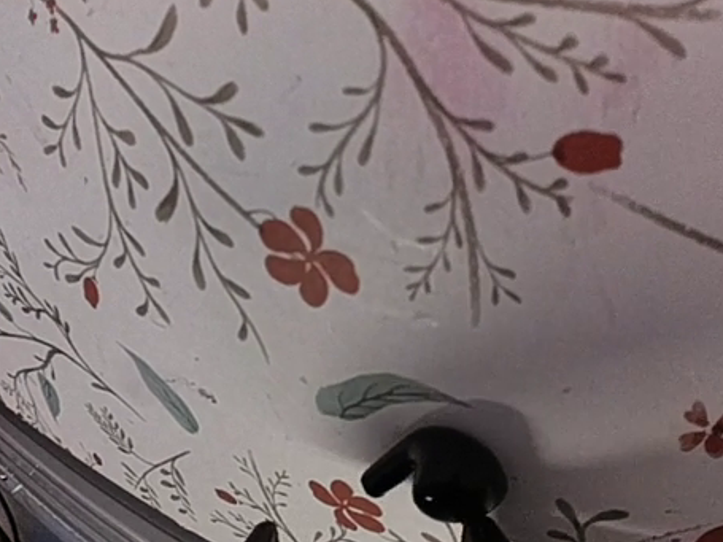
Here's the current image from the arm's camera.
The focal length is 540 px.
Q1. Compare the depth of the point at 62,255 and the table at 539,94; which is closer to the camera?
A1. The table at 539,94

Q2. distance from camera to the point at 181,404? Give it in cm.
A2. Approximately 13.4 centimetres

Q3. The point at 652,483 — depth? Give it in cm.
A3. Approximately 7.4 centimetres

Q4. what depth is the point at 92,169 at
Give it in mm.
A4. Approximately 109 millimetres

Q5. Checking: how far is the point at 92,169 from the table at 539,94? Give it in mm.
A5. Approximately 95 millimetres

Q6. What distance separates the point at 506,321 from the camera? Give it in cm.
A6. Approximately 7.5 centimetres

